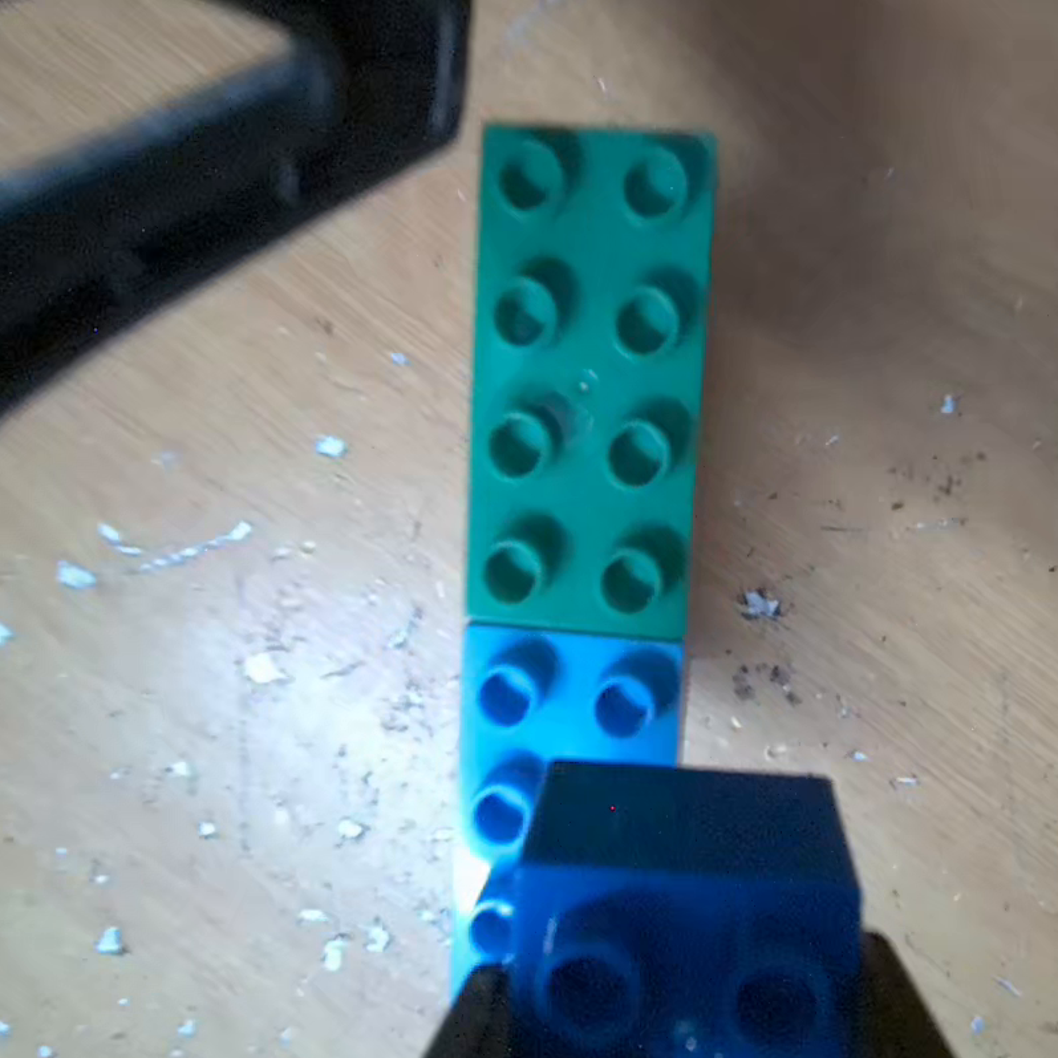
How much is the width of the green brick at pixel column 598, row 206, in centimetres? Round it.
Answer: 3
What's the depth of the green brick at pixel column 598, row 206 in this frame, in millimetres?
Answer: 119
